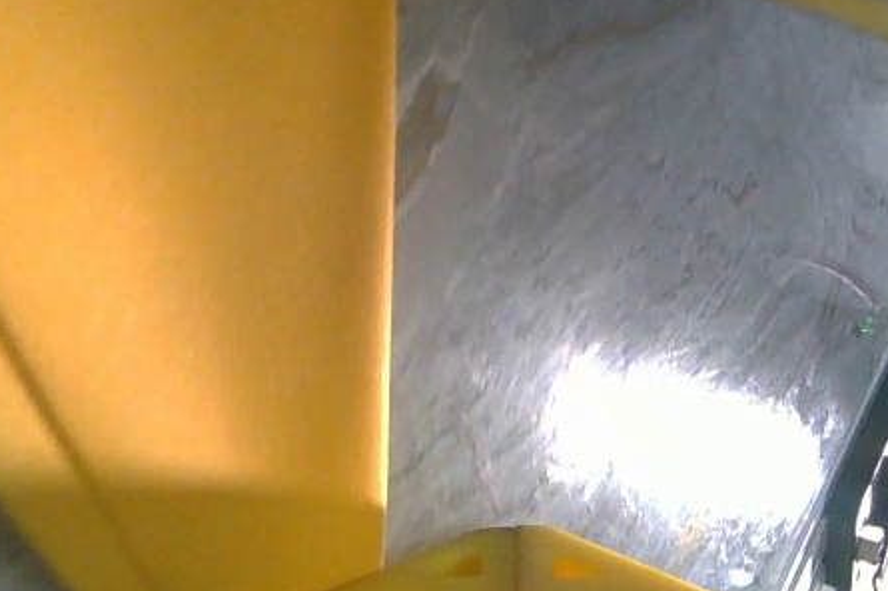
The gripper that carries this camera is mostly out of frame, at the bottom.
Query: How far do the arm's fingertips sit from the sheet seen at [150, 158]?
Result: I'd put it at 0.064 meters.
